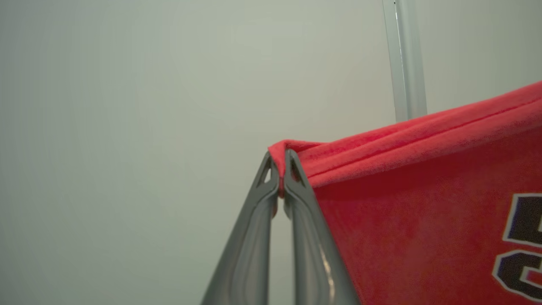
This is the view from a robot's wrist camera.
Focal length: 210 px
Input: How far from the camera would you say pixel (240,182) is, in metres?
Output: 0.444
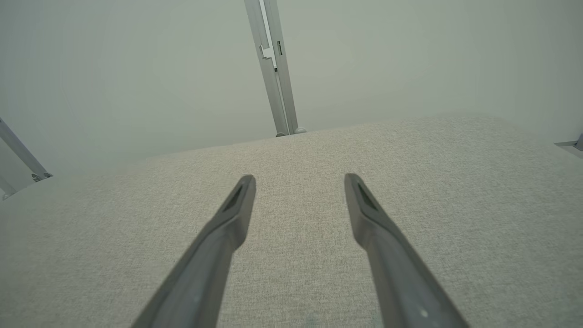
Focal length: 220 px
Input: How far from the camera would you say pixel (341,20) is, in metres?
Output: 0.579
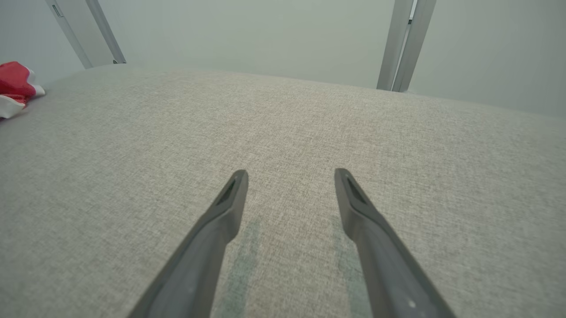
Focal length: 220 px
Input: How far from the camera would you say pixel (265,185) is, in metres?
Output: 0.145
